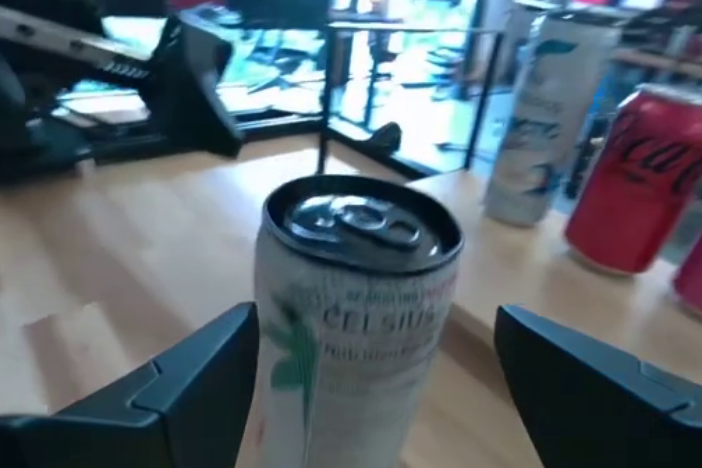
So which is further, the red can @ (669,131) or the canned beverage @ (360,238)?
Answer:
red can
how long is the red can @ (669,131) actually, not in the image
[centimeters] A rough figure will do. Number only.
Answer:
12
